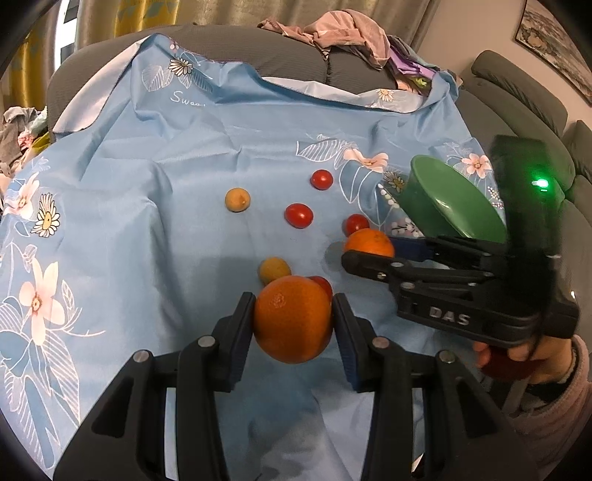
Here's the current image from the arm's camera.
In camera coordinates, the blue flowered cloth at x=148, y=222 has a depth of 0.167 metres.
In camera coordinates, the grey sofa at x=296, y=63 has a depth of 0.457 metres.
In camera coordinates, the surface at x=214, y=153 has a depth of 0.249 metres.
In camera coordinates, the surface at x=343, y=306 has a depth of 0.102 metres.
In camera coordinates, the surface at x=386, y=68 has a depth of 0.554 metres.
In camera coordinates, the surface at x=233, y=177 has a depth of 0.267 metres.
